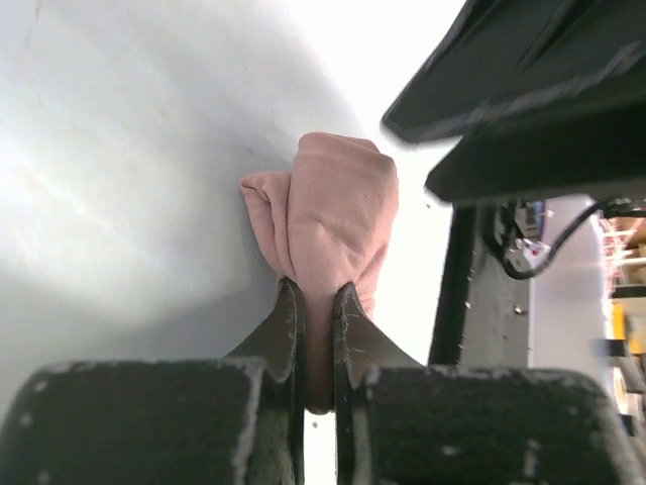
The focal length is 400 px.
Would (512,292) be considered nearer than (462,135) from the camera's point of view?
No

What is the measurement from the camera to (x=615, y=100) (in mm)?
82

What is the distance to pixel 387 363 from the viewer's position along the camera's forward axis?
78mm

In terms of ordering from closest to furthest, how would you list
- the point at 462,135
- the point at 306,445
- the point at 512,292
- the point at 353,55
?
the point at 306,445 < the point at 462,135 < the point at 353,55 < the point at 512,292

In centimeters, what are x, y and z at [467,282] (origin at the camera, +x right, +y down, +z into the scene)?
(10.3, 2.7, 28.6)

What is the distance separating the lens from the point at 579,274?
0.57m

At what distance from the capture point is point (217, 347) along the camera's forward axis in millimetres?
133

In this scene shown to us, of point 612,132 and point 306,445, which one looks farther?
point 612,132

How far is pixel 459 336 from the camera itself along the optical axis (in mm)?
265

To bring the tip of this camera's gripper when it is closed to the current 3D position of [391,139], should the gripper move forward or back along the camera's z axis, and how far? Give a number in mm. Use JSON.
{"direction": "forward", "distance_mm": 90}

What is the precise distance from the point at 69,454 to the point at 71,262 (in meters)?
0.09

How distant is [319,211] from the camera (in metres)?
0.14

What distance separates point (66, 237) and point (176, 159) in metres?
0.04

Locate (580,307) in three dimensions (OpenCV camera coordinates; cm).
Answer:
(35.2, 8.6, 54.0)

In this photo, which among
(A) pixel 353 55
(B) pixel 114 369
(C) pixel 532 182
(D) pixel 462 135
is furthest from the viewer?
(A) pixel 353 55

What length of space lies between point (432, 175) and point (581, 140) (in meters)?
0.05

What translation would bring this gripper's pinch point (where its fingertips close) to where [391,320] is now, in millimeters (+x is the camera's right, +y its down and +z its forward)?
(36, 22, 60)

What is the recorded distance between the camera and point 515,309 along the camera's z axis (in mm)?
329

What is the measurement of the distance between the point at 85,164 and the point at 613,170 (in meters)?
0.15

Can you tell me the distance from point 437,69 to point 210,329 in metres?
0.10

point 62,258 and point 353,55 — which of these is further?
point 353,55

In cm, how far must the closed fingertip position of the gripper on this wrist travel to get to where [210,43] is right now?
10.4

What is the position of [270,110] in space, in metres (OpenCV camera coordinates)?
(-0.024, -0.057, 0.168)

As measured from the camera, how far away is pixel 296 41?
0.617ft

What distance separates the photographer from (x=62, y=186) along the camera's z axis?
0.348ft

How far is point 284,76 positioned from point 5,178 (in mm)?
117

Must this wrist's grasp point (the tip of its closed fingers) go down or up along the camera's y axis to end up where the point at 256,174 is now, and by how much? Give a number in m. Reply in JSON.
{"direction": "up", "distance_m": 0.044}
